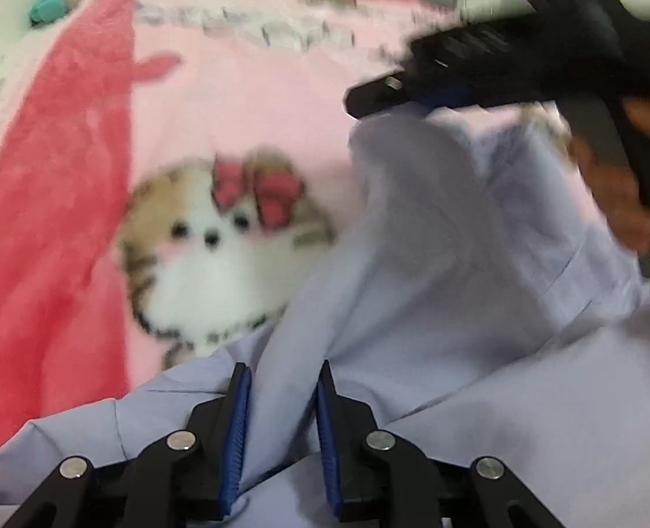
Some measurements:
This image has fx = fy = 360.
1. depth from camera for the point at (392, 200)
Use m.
Approximately 0.176 m.
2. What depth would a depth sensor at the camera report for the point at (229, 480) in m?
Approximately 0.066 m.
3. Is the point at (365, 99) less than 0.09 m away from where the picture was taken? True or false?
False.
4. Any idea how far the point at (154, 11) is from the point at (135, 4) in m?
Approximately 0.078 m.
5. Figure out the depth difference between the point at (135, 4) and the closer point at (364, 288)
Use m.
Approximately 0.328 m.
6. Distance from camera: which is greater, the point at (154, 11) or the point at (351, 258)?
The point at (154, 11).
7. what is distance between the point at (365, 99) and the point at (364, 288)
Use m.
Approximately 0.095 m.
